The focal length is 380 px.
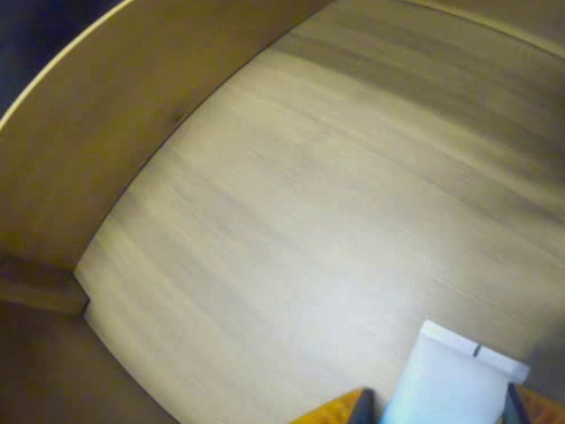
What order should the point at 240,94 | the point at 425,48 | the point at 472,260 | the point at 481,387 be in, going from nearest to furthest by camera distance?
the point at 481,387 < the point at 472,260 < the point at 425,48 < the point at 240,94

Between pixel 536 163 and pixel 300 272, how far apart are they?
12.0cm

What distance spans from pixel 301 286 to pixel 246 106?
0.396ft

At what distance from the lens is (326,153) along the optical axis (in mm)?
179

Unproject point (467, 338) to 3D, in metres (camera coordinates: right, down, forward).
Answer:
(0.070, 0.057, 0.126)

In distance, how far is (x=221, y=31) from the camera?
0.646 feet

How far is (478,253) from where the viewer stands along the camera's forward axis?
136 mm

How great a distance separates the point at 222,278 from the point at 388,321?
8.1 cm

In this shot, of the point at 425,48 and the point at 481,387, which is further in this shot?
the point at 425,48

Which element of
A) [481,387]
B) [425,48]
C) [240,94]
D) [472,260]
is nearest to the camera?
[481,387]

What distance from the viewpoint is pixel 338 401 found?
124mm

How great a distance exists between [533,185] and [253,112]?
15.2cm

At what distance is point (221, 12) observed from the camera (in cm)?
18.6

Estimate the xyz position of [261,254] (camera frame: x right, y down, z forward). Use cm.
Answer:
(-1.0, 2.2, 17.3)

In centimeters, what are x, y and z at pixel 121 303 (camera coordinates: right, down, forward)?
(-9.7, 5.2, 19.5)

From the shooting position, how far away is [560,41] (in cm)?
14.3

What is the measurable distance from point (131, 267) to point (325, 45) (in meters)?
0.180

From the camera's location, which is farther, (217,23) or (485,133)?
(217,23)

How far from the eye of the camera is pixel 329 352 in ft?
0.478

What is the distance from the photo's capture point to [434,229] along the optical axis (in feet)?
0.481

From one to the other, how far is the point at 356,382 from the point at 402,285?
5.0cm

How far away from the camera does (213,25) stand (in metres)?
0.190

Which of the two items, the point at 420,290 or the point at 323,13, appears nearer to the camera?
the point at 420,290
